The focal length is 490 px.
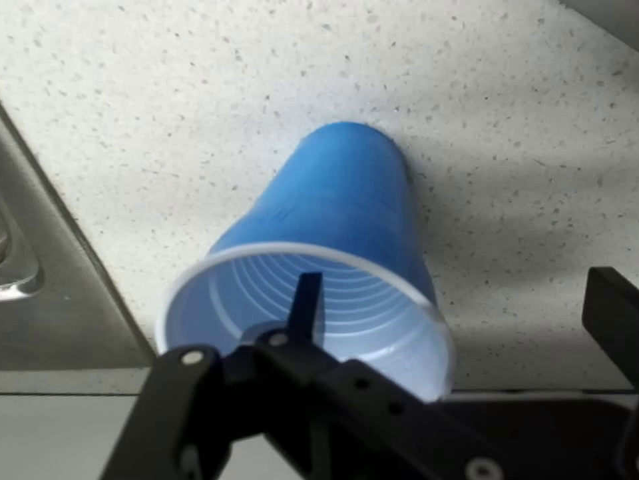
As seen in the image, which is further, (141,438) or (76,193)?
(76,193)

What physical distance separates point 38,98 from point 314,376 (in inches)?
9.03

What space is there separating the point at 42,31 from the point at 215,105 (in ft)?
0.266

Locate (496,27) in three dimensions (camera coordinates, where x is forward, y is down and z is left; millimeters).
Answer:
(189, -86, -71)

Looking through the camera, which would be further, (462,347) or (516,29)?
(462,347)

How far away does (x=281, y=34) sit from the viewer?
0.209 m

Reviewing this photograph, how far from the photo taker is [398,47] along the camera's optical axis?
0.202m

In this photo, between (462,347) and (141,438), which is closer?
(141,438)

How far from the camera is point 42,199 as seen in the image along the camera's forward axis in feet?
0.957

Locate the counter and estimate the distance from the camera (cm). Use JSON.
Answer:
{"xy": [518, 81], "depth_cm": 20.0}

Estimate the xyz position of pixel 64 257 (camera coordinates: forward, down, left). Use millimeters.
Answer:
(319, 10, 158)

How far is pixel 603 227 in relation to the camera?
234mm

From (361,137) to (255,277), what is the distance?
0.076 metres

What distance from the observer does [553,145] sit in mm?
214

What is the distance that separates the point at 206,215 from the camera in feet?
0.914

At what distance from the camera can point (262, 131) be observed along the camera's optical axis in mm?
239

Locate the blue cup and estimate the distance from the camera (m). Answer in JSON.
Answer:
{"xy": [345, 194], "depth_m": 0.159}

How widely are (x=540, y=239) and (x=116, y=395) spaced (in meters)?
0.354

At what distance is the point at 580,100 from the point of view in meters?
0.199
